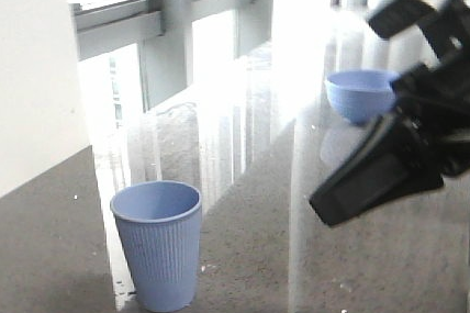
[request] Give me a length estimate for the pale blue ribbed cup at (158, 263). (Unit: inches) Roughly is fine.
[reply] 5 inches.
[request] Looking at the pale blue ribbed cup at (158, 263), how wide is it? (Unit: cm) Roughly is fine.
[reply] 7 centimetres.
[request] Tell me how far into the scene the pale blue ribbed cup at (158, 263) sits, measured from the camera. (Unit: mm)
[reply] 483 millimetres.
